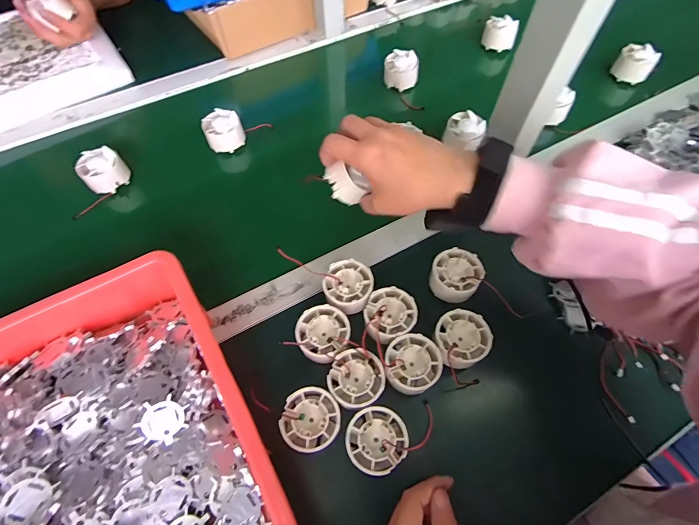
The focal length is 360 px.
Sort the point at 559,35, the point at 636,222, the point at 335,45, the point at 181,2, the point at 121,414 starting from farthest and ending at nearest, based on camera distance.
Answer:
the point at 335,45 → the point at 181,2 → the point at 121,414 → the point at 559,35 → the point at 636,222

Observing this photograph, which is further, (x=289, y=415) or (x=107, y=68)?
(x=107, y=68)

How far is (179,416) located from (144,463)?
4.7 centimetres

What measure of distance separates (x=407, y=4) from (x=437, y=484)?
0.825 metres

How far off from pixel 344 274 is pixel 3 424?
32.2 cm

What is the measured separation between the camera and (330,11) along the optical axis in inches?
25.09

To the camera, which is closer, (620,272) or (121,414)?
(620,272)

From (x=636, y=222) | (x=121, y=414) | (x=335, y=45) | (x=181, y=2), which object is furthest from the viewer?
(x=335, y=45)

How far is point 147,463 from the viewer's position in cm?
32.0

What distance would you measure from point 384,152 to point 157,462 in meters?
0.332

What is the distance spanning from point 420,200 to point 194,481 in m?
0.312

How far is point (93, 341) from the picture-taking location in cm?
35.2

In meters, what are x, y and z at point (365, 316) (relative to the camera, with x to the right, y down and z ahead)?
(0.016, 0.054, 0.367)

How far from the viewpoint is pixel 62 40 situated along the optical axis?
0.552 m

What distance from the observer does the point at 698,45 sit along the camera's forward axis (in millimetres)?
1390

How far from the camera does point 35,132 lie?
0.581 meters

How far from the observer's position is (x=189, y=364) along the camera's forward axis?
34.3 cm

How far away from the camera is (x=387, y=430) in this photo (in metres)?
0.314

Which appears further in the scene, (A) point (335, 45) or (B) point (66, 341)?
(A) point (335, 45)

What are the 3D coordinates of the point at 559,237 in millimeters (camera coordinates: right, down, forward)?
(146, -18, 253)

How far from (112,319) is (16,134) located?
438mm

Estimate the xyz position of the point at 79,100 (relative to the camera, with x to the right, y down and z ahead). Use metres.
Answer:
(-0.440, -0.264, 0.593)

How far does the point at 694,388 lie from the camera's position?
251 millimetres
